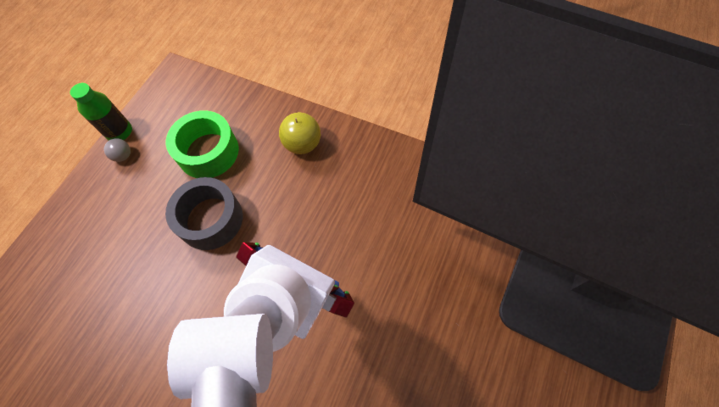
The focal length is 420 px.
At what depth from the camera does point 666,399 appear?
1.243m

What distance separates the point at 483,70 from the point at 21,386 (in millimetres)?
722

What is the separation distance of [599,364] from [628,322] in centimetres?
7.7

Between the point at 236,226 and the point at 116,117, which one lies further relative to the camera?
the point at 116,117

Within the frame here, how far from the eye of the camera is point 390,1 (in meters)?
1.974

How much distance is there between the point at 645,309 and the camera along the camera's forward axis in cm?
59.7

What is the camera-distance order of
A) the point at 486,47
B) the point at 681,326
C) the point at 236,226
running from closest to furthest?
the point at 486,47 → the point at 236,226 → the point at 681,326

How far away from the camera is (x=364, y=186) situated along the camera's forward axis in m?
0.704

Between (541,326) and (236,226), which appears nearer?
(541,326)

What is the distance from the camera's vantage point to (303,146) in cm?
69.0

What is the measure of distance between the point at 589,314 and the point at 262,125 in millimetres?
607

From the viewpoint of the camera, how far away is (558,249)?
0.510 meters

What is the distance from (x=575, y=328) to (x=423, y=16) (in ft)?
5.544

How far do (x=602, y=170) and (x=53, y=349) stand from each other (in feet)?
2.414

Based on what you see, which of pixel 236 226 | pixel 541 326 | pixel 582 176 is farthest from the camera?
pixel 236 226

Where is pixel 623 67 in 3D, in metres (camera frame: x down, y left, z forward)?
(-0.089, -0.172, 0.273)

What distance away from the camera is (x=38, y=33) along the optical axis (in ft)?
6.398

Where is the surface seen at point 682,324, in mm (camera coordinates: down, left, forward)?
(383, -1023, 1331)

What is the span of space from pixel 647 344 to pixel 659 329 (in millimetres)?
30

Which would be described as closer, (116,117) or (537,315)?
(537,315)

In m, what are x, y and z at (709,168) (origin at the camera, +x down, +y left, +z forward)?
(-0.026, -0.256, 0.308)

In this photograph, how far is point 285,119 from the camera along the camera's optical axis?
2.277 feet

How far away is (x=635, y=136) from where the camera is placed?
1.032 feet
